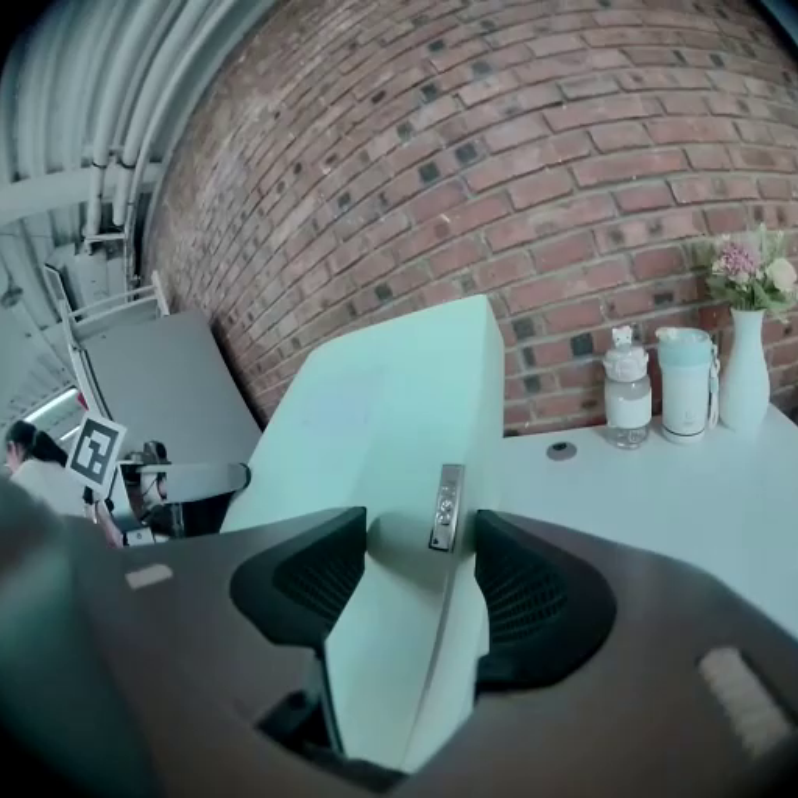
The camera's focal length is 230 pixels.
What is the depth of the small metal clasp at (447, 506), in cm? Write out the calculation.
Real size ≈ 3.5 cm
Edge pixels: (441, 551), (453, 464)
Apparent size = √((453 − 441)² + (551 − 464)²) = 88 px
Depth = focal length × real size ÷ apparent size = 230 × 3.5 ÷ 88 = 9.1 cm
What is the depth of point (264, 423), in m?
0.993
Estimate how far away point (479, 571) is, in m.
0.084
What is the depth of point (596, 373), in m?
0.396
